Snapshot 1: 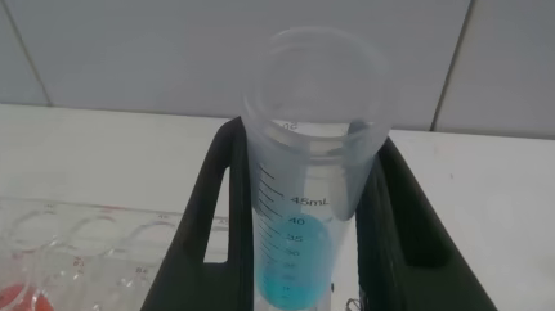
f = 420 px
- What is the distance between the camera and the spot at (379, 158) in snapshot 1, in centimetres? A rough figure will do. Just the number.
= 11
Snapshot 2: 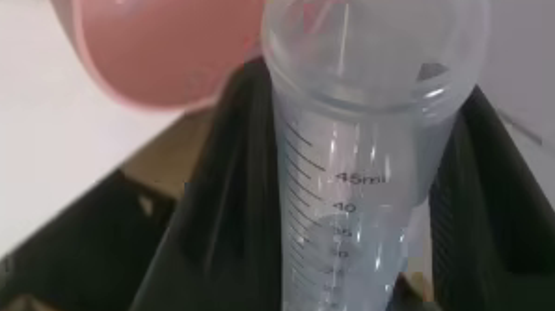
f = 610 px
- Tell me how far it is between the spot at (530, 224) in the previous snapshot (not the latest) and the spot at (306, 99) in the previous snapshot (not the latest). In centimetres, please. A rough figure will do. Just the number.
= 30
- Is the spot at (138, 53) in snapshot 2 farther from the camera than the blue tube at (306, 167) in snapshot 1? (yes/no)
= yes
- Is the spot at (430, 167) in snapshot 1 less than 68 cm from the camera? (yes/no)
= yes
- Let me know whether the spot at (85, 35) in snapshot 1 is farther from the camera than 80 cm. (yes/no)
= no
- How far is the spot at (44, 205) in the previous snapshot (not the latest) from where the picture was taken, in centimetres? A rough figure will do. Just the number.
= 33
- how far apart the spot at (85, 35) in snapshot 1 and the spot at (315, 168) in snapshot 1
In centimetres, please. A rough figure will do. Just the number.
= 35
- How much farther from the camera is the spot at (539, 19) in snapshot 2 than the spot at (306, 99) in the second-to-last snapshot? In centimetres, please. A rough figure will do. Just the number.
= 21
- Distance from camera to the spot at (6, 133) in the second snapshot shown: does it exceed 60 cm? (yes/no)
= no
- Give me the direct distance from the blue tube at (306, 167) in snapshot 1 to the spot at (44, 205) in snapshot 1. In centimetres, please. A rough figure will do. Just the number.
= 31
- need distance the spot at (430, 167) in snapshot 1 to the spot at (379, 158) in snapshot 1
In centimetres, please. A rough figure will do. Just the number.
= 29
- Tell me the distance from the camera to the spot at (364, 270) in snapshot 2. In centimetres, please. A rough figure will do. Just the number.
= 13
